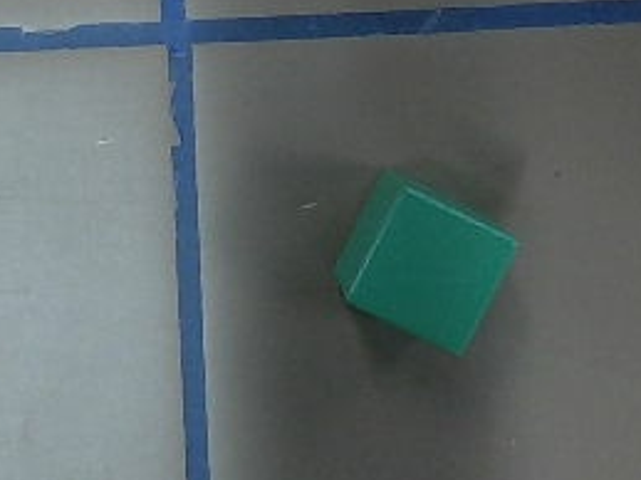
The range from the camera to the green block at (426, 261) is 45.0cm.
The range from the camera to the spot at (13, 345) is 49.8cm.
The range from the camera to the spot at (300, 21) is 47.1cm.
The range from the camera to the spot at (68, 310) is 49.5cm.
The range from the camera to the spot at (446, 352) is 51.3cm.
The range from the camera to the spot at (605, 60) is 48.1cm.
